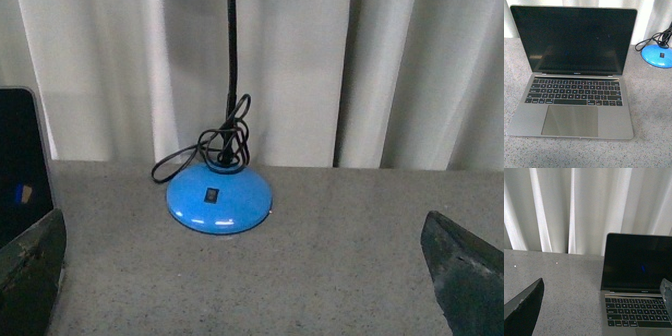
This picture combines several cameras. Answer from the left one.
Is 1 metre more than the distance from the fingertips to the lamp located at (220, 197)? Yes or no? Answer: Yes.
